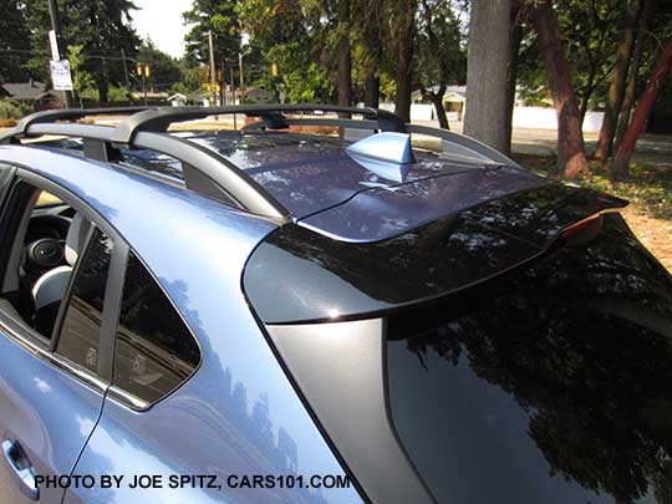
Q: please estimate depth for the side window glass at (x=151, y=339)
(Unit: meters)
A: 1.85 m
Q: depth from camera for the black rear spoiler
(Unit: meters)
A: 1.75 m
